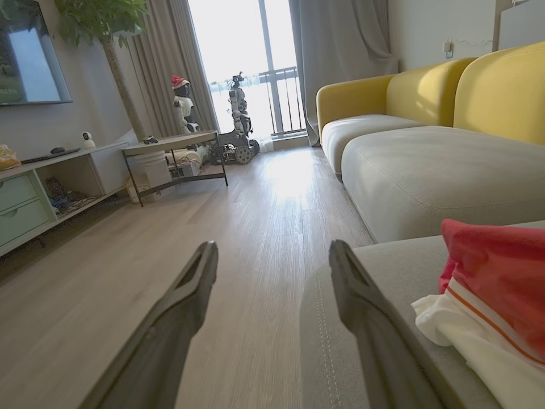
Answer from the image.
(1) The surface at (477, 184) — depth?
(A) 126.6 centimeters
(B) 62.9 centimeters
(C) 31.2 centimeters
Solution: (B)
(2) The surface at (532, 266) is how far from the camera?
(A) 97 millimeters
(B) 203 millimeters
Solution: (B)
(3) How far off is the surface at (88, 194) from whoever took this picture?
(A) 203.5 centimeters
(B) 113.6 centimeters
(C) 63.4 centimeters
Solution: (A)
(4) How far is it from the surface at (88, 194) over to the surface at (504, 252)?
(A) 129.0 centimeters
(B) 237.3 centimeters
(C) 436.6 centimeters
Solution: (B)
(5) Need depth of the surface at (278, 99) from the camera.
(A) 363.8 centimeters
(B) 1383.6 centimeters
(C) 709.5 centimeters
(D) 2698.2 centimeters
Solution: (A)
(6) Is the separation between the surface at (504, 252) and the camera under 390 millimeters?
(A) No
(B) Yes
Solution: (B)
